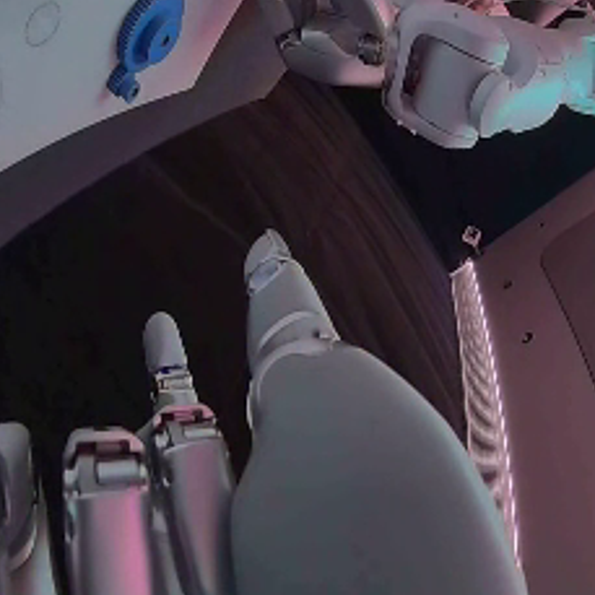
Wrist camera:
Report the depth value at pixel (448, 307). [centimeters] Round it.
229
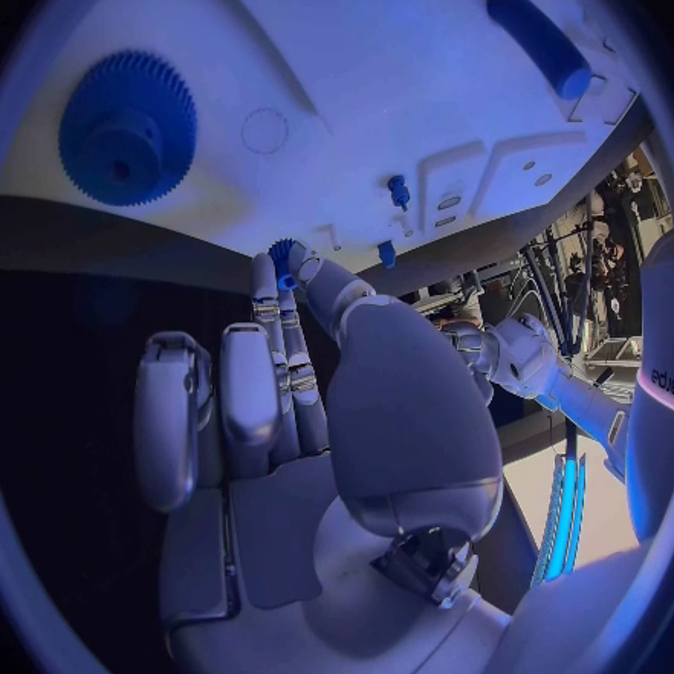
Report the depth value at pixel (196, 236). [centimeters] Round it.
12
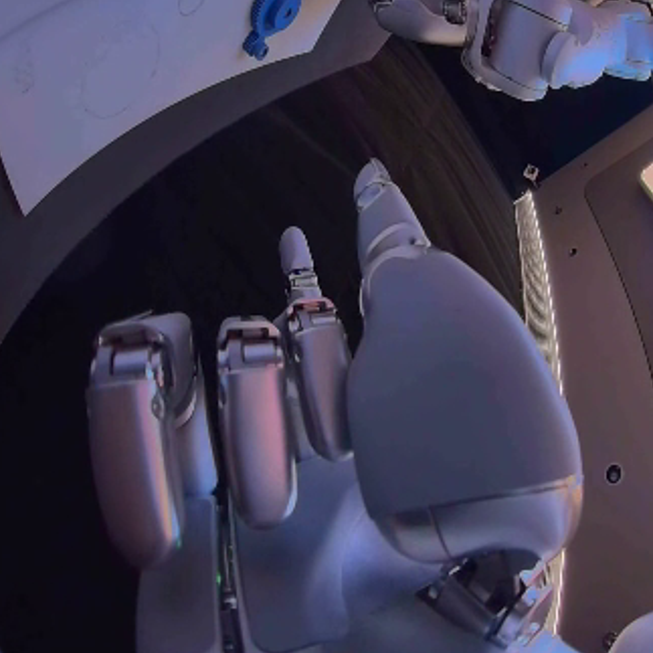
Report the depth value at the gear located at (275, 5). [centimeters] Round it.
17
